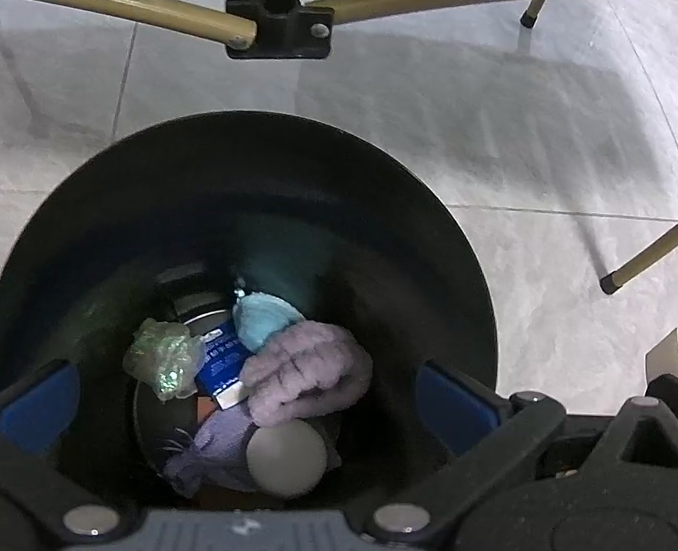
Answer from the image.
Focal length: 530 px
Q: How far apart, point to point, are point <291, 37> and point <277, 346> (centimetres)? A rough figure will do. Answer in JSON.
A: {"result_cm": 23}
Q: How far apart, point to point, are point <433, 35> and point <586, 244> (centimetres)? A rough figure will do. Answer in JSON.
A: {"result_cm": 34}
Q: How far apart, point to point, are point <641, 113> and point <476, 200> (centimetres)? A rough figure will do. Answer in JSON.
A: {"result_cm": 38}
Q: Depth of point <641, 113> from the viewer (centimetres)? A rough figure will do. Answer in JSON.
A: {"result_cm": 70}
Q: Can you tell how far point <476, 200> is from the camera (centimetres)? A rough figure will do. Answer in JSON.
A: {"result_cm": 58}
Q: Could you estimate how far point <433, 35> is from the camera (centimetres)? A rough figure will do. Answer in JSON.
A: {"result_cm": 66}
